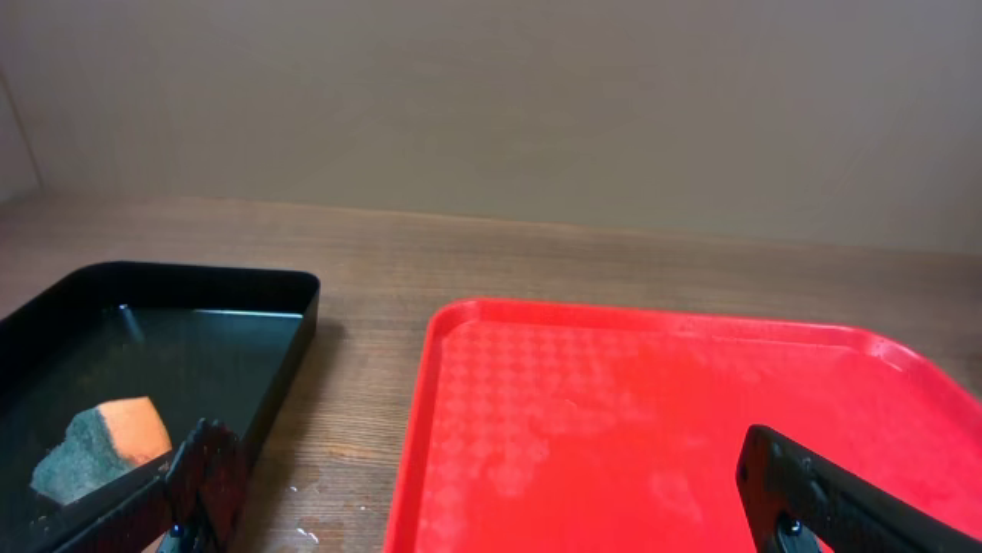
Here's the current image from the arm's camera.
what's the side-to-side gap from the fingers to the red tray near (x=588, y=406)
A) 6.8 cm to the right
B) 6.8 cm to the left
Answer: A
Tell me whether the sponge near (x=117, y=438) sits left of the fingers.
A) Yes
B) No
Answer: A
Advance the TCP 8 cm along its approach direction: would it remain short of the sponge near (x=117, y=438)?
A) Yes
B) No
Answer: A
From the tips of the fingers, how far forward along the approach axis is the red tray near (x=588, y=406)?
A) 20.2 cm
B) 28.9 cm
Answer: A
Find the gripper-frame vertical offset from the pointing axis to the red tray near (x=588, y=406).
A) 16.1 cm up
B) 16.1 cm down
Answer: B
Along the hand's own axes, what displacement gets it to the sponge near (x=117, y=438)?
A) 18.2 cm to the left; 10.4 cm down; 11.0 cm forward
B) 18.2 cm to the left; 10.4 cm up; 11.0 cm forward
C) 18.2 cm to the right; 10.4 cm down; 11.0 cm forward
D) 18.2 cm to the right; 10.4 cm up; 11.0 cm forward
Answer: A
